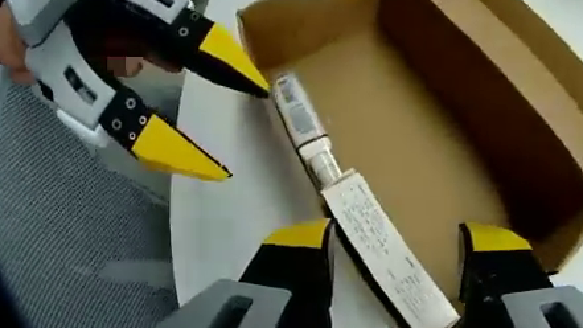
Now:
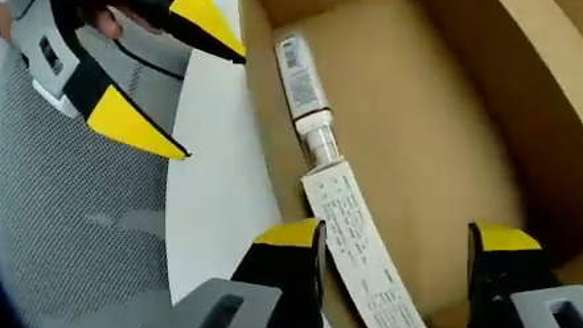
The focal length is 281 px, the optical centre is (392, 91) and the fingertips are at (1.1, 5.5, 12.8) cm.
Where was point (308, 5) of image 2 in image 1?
[297, 46]
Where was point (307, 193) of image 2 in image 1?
[328, 203]
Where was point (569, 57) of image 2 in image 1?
[525, 71]
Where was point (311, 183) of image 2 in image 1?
[330, 194]
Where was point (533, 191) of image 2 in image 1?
[509, 186]
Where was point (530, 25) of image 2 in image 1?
[489, 47]
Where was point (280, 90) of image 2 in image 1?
[281, 123]
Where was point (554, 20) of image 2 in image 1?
[508, 41]
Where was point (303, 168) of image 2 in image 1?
[312, 188]
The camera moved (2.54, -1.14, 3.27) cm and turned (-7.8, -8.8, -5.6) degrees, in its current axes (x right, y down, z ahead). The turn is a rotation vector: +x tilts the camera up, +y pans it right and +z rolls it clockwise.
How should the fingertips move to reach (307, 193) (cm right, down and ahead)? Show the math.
Same point in image 1: (328, 203)
Lens distortion: small
With the camera's turn undone = (328, 203) rotated by (7.8, 8.8, 5.6) degrees = (366, 154)
Shift in x = 366 - 307 = 59 px
Pixels from centre = 366 - 392 = -26 px
Depth = (focal length * move right - pixels from centre * move ahead) / shift = (281 * 2.54 - (-26) * 3.27) / 59 = (713.74 - (-85.02)) / 59 = 798.76 / 59 = 13.5 cm
Right of the camera: about -4.5 cm
Down from the camera: about 5.3 cm
Offset = (right, down, depth) - fingertips = (-4.5, 5.3, 13.5) - (1.1, 5.5, 12.8) = (-5.6, -0.2, 0.7) cm
Would closing now pinch that exact spot? no
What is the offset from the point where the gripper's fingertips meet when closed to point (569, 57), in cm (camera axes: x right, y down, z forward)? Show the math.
Same point in image 1: (525, 71)
Lens distortion: too large to triangulate
Depth by eye: about 17.7 cm
Right of the camera: about 13.0 cm
Down from the camera: about -2.6 cm
Offset = (right, down, depth) - fingertips = (13.0, -2.6, 17.7) - (1.1, 5.5, 12.8) = (11.9, -8.1, 4.9) cm
Would closing now pinch that exact spot? no
